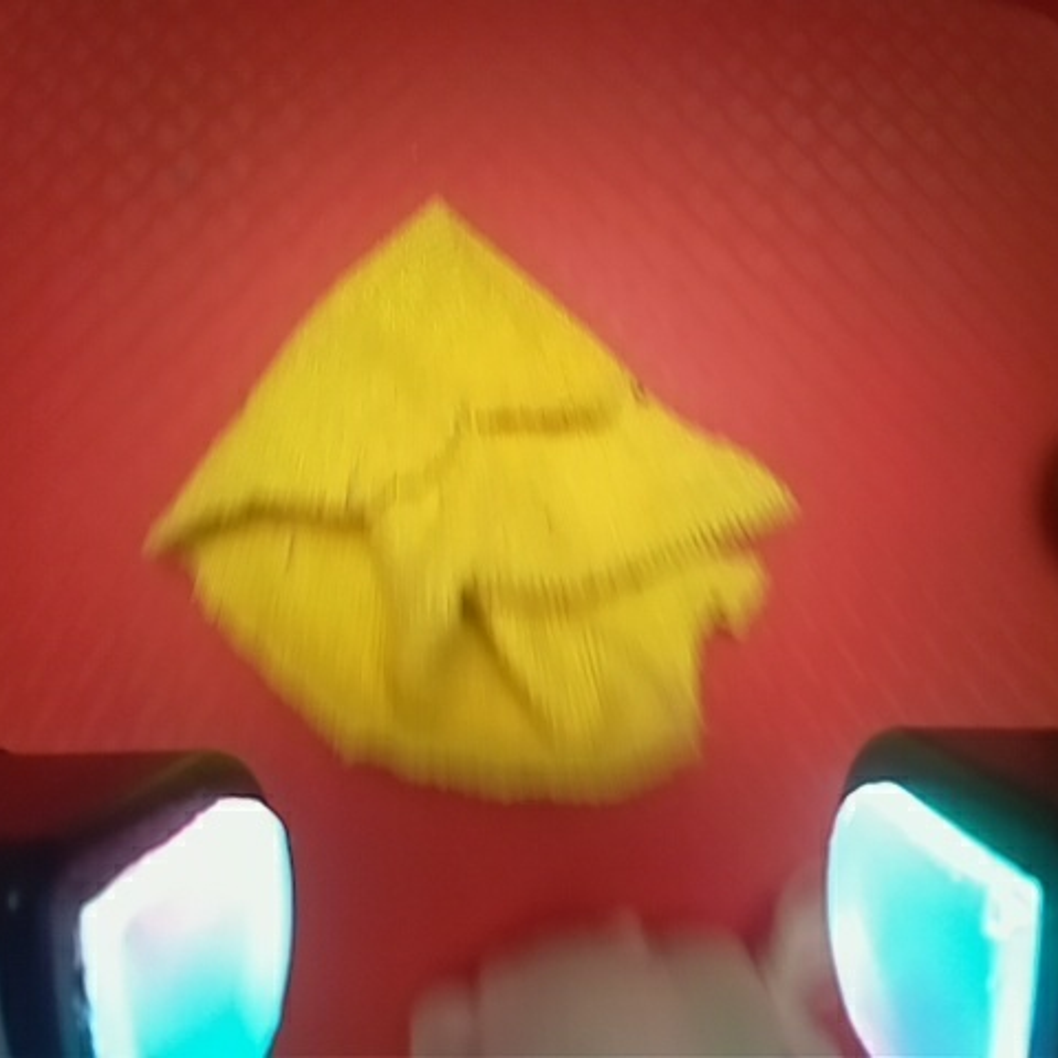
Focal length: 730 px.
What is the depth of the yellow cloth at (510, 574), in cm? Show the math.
Real size ~ 13.7 cm
Edge pixels: (265, 374), (700, 729)
Size in pixels = sqrt((700 - 265)**2 + (729 - 374)**2) = 561 px
Distance = focal length * real size / size in pixels = 730 * 13.7 / 561 = 17.8 cm
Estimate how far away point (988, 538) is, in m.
0.192
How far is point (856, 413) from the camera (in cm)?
18.8
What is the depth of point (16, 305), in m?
0.168
